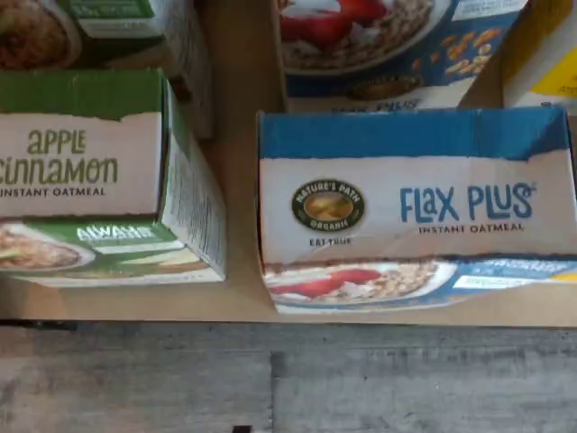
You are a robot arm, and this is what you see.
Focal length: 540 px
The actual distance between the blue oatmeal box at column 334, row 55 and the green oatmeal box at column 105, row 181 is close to 15.2 cm.
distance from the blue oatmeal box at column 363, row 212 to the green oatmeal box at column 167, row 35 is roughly 15.2 cm
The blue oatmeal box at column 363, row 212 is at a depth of 21.3 cm.
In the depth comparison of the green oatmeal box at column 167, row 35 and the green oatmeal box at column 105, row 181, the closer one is the green oatmeal box at column 105, row 181.
